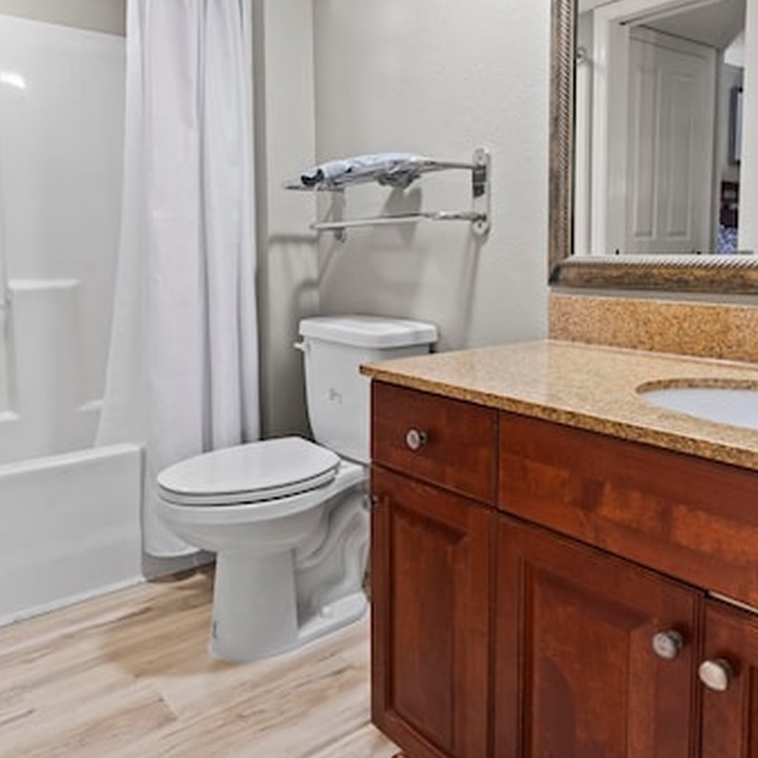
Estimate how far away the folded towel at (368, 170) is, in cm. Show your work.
Opposite edges: (298, 177), (422, 162)
Actual size ~ 33.0 cm
Size in the image = sqrt((422 - 298)**2 + (177 - 162)**2) = 125 px
Focal length ~ 680 px
Distance from the camera = focal length * actual size / size in the image = 680 * 33.0 / 125 = 179.5 cm
